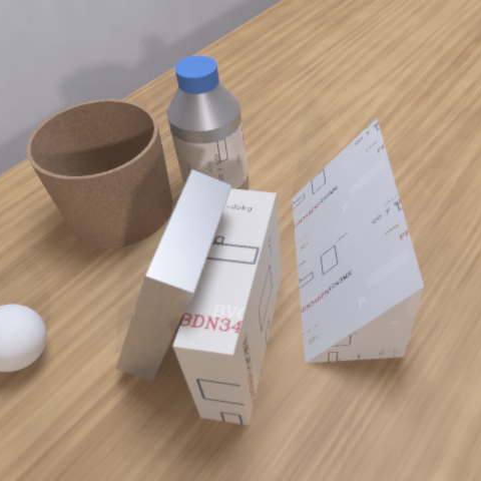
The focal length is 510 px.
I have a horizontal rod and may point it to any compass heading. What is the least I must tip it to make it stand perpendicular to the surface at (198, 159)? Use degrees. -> 0°.
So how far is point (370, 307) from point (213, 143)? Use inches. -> 7 inches.
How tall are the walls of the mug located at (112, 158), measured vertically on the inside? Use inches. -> 3 inches.
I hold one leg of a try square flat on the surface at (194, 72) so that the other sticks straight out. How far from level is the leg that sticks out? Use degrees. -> 89°.
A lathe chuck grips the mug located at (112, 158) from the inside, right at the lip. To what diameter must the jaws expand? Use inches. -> 4 inches.
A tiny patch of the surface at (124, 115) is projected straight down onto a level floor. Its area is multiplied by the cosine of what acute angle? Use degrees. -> 88°.
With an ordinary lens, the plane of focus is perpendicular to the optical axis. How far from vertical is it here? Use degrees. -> 48°.
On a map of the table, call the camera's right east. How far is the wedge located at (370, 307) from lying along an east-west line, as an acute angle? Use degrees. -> 89°.
